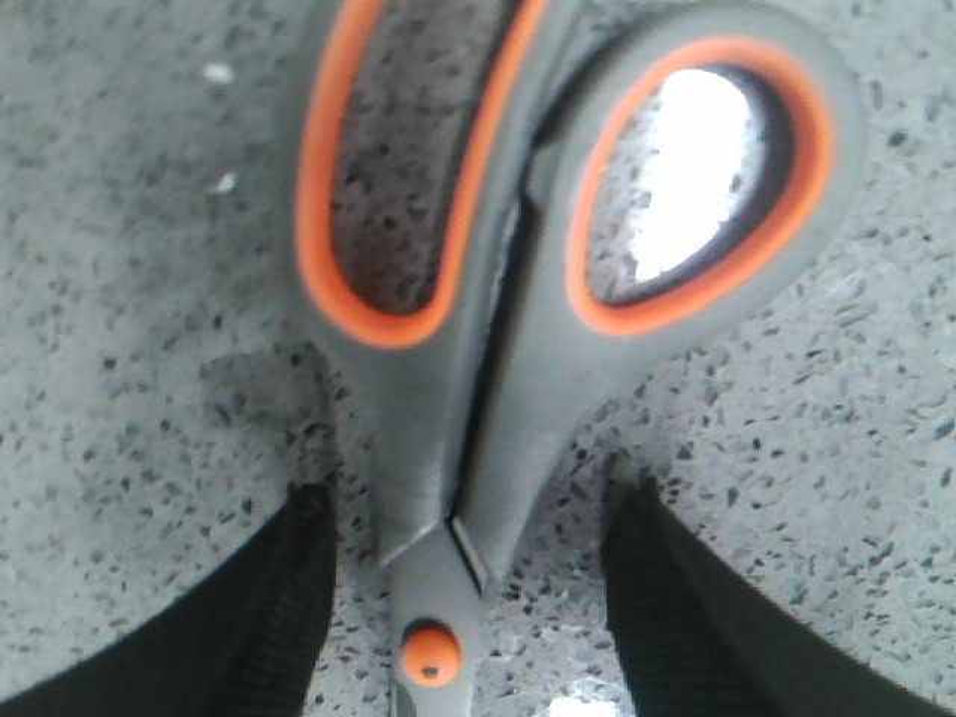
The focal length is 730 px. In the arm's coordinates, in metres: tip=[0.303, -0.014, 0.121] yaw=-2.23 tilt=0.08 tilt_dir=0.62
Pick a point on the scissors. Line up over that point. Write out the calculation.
Scissors: at (492, 372)
Where the gripper would land: (478, 515)
Offset right in the picture ≈ 0.001 m
Offset up in the picture ≈ 0.025 m
Picture right, in the arm's axes = (cos(yaw), sin(yaw)) = (cos(-2.23), sin(-2.23)) = (-0.612, -0.790)
Picture up, in the arm's axes = (-sin(yaw), cos(yaw)) = (0.790, -0.612)
Move = offset right · picture right + offset up · picture up = 0.001 · (-0.612, -0.790) + 0.025 · (0.790, -0.612) = (0.019, -0.016) m
New position = tip + move = (0.303, -0.014) + (0.019, -0.016) = (0.322, -0.030) m
Distance to move = √(0.019² + (-0.016)²) = 0.025 m
Lined up already (within 0.02 m)? 0.025 ≥ 0.02, so no
